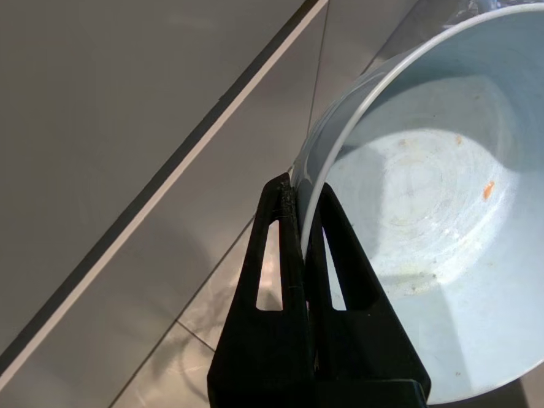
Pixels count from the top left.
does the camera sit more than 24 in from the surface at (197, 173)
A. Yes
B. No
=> B
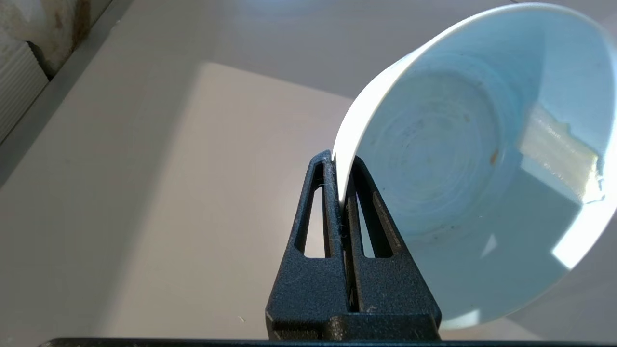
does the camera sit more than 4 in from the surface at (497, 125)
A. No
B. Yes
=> B
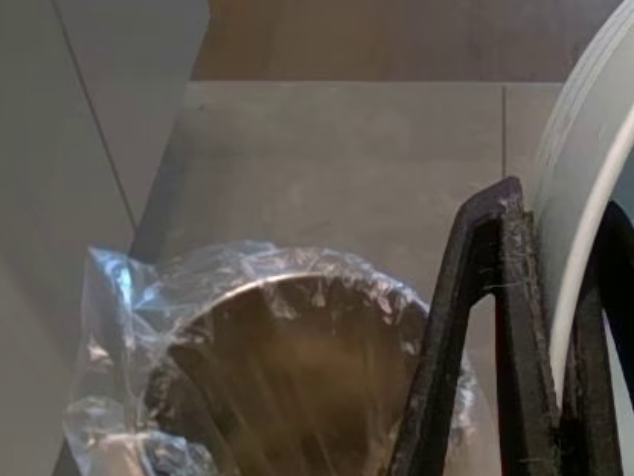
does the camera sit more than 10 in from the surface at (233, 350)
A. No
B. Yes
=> B
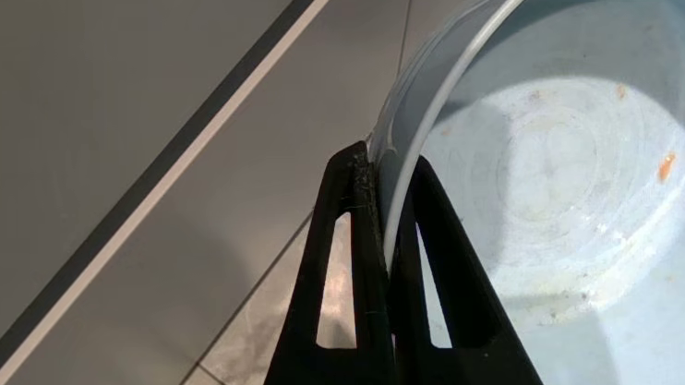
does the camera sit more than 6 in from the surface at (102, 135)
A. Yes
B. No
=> A
